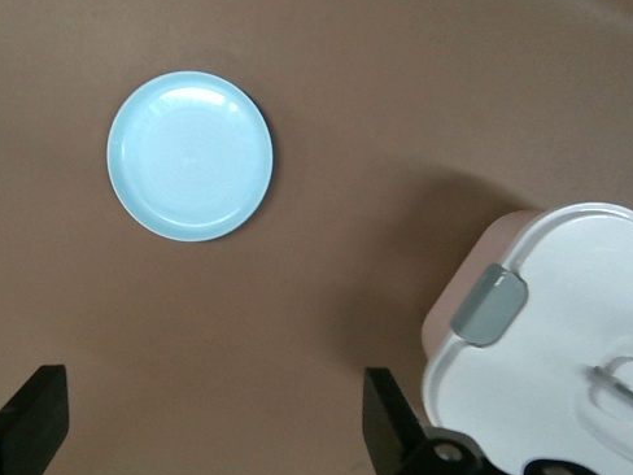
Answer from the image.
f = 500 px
**Question:** Am I right that the light blue plate is wider than 9 cm?
**Answer:** yes

